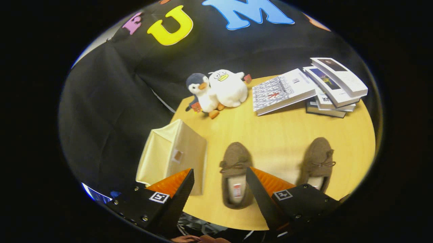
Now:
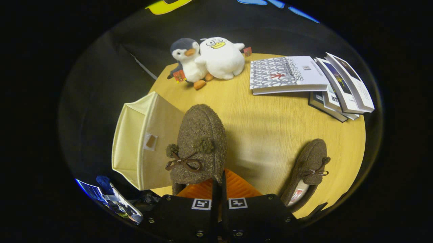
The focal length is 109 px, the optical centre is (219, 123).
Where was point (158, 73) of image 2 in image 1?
[175, 106]
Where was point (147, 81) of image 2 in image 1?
[166, 114]
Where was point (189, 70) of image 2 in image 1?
[204, 101]
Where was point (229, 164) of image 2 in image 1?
hidden
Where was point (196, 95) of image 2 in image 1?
[212, 123]
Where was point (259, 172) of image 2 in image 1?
hidden
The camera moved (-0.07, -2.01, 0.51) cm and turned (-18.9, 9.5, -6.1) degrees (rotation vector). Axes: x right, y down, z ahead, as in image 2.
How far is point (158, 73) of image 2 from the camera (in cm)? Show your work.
Same point in image 1: (175, 106)
Lens distortion: too large to triangulate
Estimated depth ~ 77.0 cm
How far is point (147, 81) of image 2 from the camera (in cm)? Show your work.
Same point in image 1: (166, 114)
Lens distortion: too large to triangulate
Estimated depth ~ 75.6 cm
